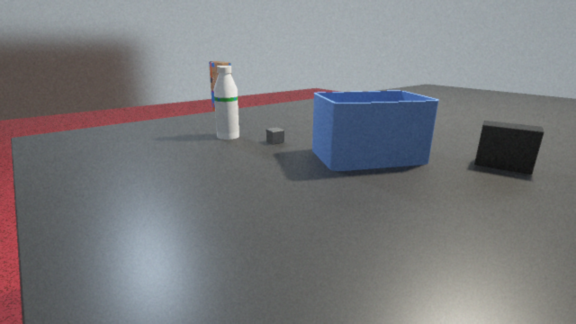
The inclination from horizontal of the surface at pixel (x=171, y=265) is 0 deg.
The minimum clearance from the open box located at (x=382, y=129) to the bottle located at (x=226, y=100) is 18.8cm.
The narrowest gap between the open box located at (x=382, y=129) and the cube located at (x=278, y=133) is 7.5cm.
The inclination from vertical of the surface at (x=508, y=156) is 0 deg.
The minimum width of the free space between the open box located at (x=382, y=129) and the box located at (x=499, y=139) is 7.8cm.
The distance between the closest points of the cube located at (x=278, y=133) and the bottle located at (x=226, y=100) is 7.5cm.
